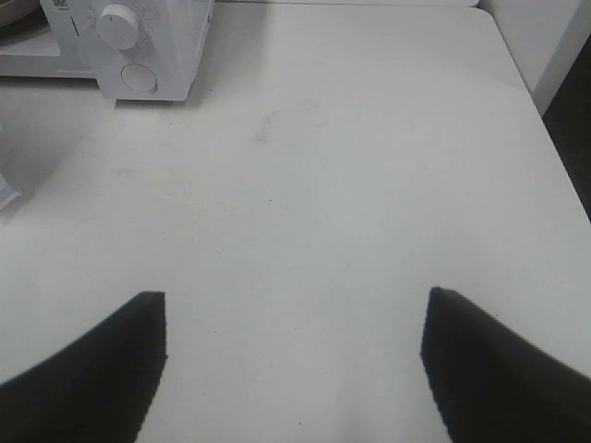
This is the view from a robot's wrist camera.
Tell me: which way should the gripper move sideways to avoid the round knob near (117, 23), left or right? -> right
left or right: the round button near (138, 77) position relative to gripper in the image? -> left
Which vertical direction, in this photo, should the gripper move to put distance between itself and the round button? -> down
